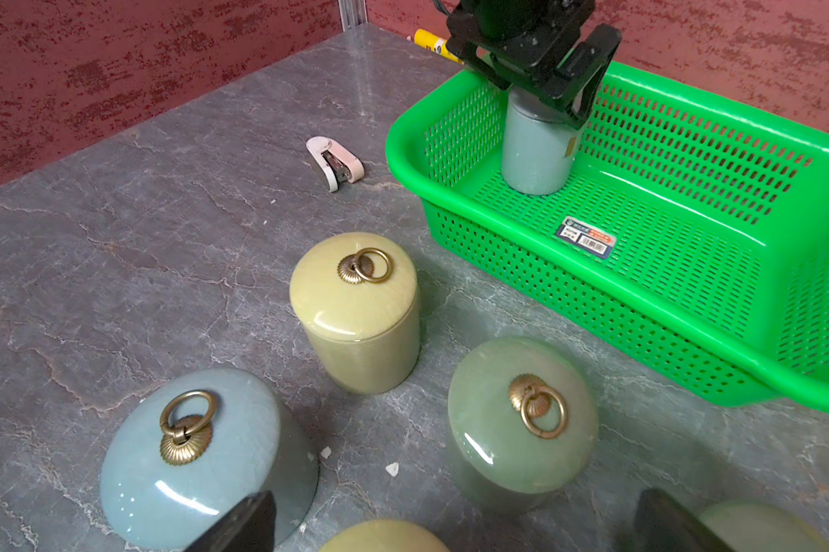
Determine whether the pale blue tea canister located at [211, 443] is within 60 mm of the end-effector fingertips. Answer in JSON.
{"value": false}
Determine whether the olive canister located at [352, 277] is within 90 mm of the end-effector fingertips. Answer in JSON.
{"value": false}
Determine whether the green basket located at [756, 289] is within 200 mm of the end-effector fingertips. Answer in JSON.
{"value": false}
